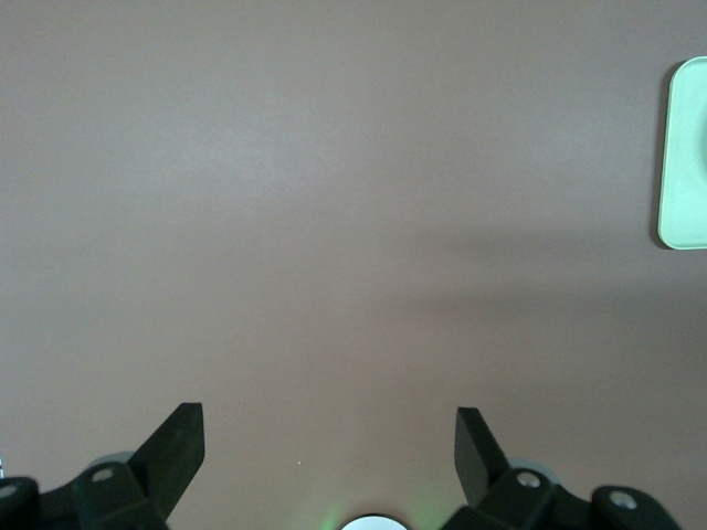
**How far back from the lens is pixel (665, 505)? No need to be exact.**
708 mm

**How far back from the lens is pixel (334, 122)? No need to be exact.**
620 mm

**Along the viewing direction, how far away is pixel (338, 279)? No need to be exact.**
660 mm

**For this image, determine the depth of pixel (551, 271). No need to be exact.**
648 mm

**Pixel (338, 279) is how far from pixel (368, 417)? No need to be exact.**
234 mm

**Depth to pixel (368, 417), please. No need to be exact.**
697 mm

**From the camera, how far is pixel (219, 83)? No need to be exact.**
615 mm

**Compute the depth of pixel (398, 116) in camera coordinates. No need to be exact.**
616 mm

